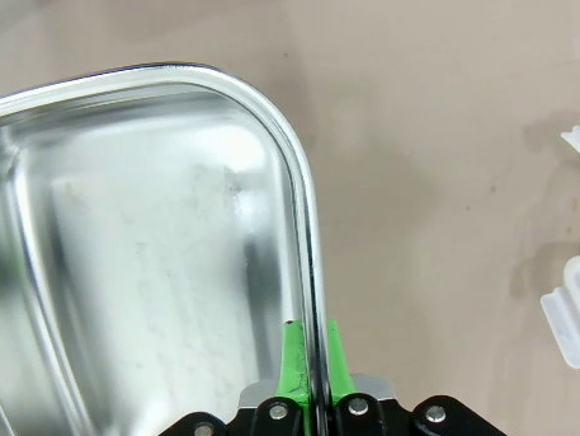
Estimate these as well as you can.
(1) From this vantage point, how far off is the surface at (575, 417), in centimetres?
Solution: 37.9 centimetres.
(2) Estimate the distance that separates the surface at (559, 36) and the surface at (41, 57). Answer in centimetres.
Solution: Close to 44.6 centimetres.
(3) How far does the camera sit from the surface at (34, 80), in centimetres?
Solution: The camera is 35.8 centimetres from the surface at (34, 80).
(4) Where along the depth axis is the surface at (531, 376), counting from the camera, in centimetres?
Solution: 37.4 centimetres.
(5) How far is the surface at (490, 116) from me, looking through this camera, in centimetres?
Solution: Roughly 33.9 centimetres.
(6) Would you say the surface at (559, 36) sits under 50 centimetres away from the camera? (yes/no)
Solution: yes
